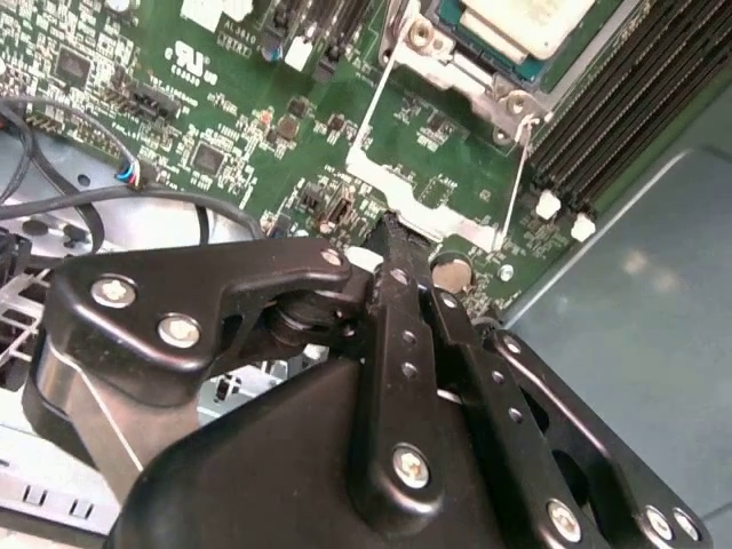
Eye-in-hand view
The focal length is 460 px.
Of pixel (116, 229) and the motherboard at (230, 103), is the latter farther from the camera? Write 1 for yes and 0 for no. 0
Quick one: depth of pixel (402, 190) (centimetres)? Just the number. 19.9
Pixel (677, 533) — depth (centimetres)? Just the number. 7.8
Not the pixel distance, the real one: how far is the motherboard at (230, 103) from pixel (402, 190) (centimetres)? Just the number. 7.9
